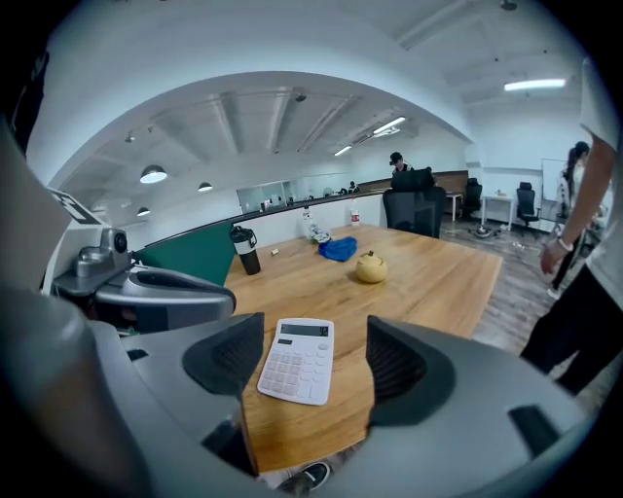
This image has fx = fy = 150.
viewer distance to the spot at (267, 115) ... 3.089 m.
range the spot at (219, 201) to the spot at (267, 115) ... 3.586 m.
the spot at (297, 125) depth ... 3.816 m.
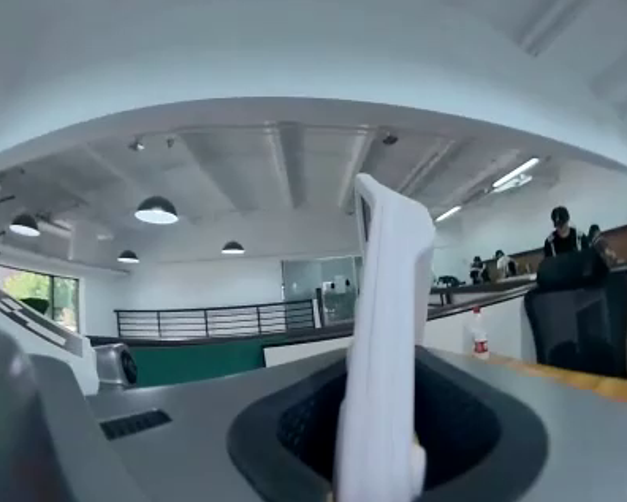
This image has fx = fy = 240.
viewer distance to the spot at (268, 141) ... 3.827 m.
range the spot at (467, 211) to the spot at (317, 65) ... 5.501 m.
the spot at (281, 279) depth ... 6.247 m.
